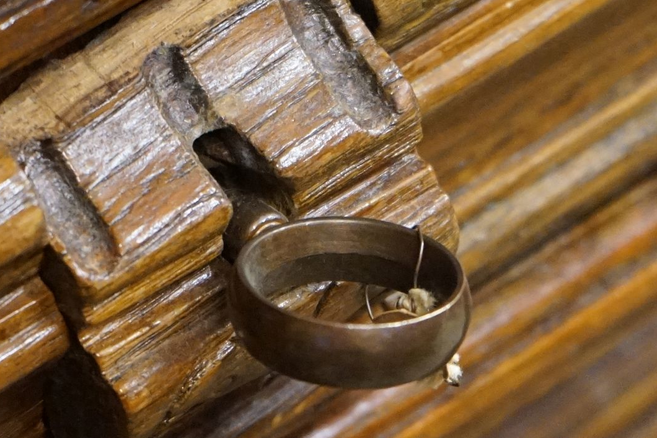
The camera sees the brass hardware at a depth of 26.0 cm.
